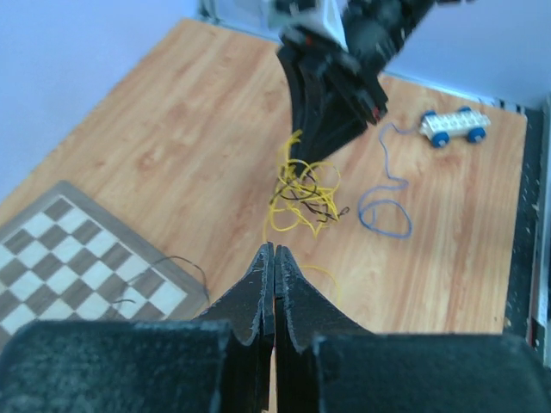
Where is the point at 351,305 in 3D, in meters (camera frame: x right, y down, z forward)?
(0.097, 0.126, 0.470)

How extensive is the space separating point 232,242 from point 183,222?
3.01 inches

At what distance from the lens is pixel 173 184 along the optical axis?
1.849 ft

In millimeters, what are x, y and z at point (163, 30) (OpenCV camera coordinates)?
(-225, -353, 747)

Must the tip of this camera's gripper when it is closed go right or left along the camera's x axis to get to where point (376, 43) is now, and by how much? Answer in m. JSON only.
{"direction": "right", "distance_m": 0.078}

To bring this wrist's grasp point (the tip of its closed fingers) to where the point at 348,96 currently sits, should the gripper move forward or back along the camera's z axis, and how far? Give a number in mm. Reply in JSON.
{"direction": "forward", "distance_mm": 149}

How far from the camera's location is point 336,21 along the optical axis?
253mm

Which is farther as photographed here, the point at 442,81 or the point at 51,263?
the point at 442,81

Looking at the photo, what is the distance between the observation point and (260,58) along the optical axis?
2.380 ft

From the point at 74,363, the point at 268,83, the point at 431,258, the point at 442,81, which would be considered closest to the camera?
the point at 74,363

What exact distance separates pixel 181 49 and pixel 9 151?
367 millimetres

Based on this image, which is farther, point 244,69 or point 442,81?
point 442,81

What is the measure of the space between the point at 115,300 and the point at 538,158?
0.69 m

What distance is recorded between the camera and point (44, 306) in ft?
1.44

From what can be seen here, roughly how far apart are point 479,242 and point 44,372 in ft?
1.90

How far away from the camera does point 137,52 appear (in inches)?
27.59

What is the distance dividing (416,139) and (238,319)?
1.997ft

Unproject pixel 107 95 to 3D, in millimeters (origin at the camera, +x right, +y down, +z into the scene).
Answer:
(-301, -199, 665)

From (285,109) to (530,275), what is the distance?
0.45m

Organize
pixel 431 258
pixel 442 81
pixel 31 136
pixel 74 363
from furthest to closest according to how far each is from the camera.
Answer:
pixel 442 81 > pixel 31 136 > pixel 431 258 > pixel 74 363

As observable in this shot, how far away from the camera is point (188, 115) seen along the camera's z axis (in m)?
0.64

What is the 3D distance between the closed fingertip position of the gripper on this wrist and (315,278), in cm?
35.2

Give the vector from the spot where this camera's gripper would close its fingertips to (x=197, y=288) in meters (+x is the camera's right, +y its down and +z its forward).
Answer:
(-0.095, 0.082, 0.305)

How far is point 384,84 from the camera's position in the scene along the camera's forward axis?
69.0 centimetres

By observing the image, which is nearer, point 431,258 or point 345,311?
point 345,311

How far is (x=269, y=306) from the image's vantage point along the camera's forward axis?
8.8 cm

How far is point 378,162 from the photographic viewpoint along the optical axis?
59.3 cm
